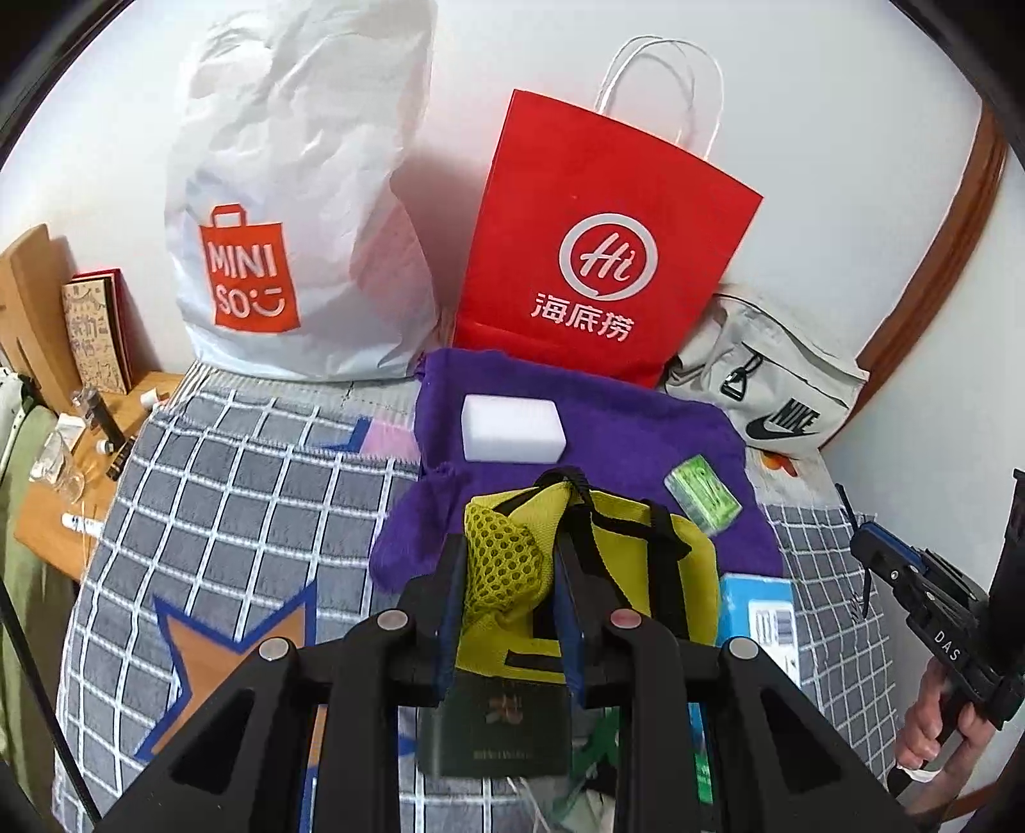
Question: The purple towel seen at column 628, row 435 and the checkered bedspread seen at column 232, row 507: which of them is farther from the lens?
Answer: purple towel

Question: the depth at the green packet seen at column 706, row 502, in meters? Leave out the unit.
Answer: 0.336

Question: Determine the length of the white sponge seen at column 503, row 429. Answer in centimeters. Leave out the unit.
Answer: 8.2

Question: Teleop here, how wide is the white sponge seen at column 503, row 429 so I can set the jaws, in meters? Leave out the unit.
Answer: 0.054

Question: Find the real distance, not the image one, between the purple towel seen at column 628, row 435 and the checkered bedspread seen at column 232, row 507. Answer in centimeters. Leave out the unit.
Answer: 36.8

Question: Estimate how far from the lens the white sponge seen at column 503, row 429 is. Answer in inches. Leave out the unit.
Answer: 12.2

